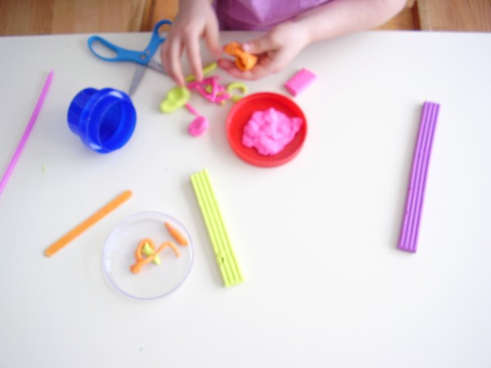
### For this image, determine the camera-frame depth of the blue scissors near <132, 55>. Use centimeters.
Seen from the camera, the blue scissors near <132, 55> lies at a depth of 57.4 cm.

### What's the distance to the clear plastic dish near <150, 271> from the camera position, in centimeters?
Seen from the camera, the clear plastic dish near <150, 271> lies at a depth of 50.9 cm.

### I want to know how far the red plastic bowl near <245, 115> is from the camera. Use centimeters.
From the viewpoint of this photo, the red plastic bowl near <245, 115> is 55.8 cm away.

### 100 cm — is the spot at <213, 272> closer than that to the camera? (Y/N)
Y

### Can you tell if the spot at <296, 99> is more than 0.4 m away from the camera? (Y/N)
Y

